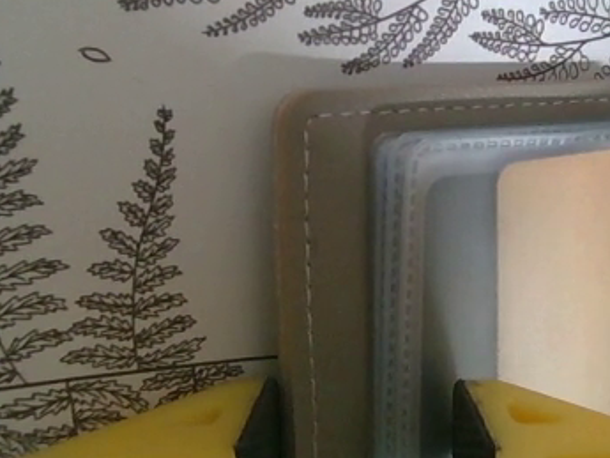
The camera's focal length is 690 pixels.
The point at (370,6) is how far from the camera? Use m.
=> It's 0.090 meters away.
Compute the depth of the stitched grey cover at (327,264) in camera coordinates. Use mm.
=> Depth: 87 millimeters.
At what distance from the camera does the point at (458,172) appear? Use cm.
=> Maybe 8.8 centimeters.
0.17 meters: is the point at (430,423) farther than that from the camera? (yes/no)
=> no
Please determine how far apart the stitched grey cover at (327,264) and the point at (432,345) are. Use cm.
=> That's roughly 1.9 centimeters.
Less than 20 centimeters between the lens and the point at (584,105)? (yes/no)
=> yes
